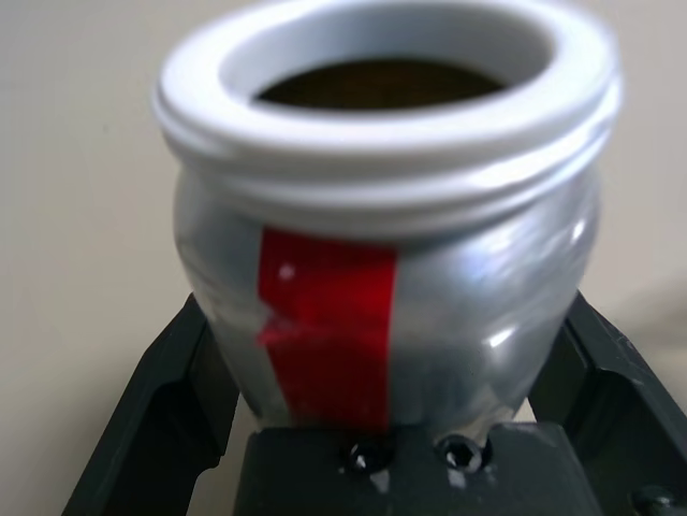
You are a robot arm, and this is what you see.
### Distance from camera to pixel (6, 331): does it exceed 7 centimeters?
yes

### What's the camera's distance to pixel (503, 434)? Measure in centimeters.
I'd estimate 6.2 centimeters.

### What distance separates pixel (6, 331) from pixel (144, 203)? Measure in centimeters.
Best guess: 7.4 centimeters.

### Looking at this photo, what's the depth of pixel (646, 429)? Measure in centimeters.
Around 6.5 centimeters.

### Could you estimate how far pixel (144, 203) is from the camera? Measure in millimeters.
I'd estimate 194 millimeters.

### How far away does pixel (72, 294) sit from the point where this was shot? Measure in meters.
Its depth is about 0.160 meters.

